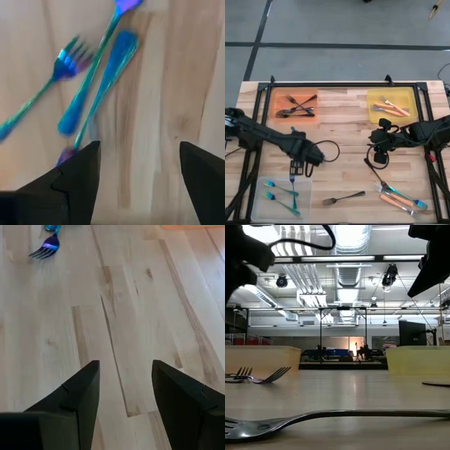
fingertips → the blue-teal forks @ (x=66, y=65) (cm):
12.0
